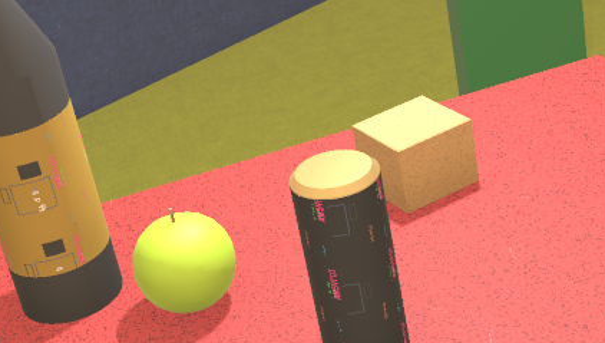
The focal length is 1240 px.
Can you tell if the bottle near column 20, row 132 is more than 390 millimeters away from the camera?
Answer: Yes.
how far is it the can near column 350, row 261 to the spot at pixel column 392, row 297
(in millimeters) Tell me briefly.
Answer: Roughly 42 millimeters.
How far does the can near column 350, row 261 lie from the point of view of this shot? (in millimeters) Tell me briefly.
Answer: That's 713 millimeters.
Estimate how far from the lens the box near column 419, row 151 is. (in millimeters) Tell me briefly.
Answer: 903 millimeters from the camera.
